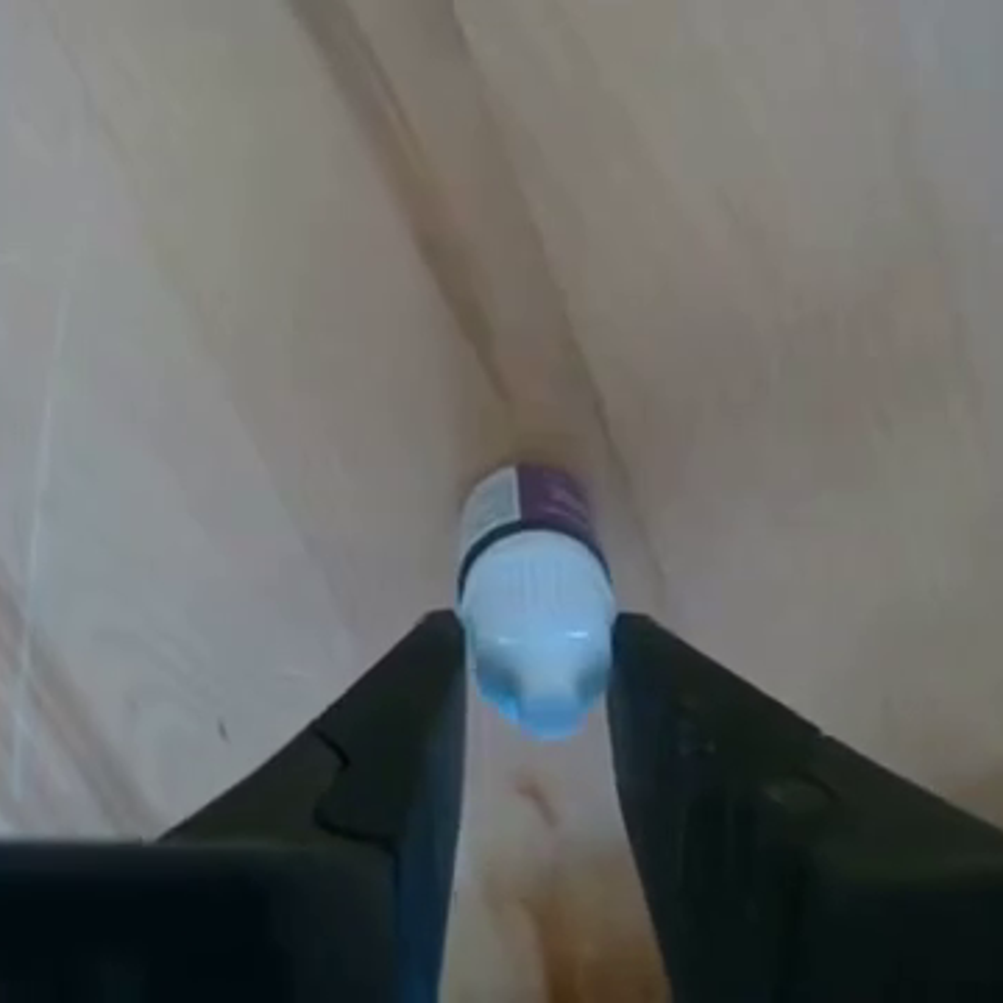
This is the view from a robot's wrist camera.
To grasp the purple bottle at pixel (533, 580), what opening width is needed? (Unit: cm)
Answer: about 1.7 centimeters
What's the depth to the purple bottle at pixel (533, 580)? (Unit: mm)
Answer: about 97 millimeters
